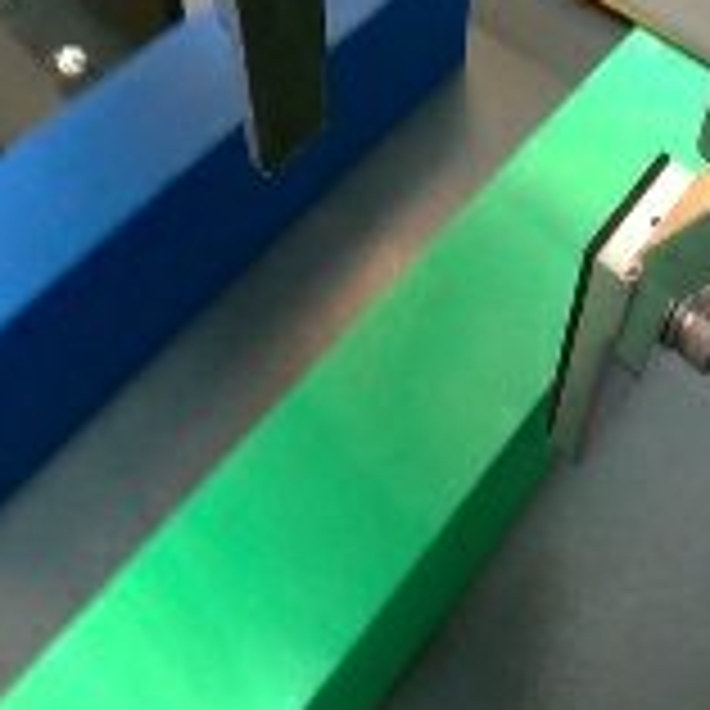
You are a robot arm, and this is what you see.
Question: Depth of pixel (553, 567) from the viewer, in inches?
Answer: Estimated at 6.3 inches.

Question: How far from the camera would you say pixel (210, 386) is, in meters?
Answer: 0.188 meters from the camera.

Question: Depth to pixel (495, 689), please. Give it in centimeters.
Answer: Looks like 14.7 centimeters.

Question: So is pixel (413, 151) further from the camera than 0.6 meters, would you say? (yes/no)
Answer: No

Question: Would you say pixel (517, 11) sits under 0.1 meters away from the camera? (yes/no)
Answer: No

